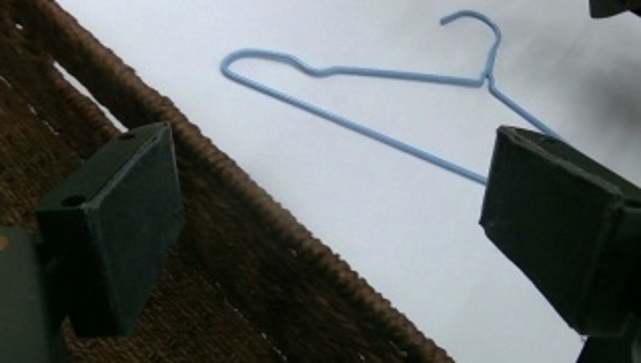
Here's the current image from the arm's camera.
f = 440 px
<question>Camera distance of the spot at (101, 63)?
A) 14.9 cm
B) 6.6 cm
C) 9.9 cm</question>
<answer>A)</answer>
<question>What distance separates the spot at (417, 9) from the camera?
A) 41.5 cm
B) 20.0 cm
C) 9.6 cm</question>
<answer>A)</answer>
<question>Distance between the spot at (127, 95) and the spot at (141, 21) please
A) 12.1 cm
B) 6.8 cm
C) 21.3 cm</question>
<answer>C)</answer>
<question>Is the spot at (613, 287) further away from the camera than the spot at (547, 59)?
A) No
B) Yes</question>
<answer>A)</answer>
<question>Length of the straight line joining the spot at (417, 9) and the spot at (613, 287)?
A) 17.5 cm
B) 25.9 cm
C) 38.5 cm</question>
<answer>C)</answer>
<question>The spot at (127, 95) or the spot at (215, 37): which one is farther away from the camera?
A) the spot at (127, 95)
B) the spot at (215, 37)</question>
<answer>B)</answer>
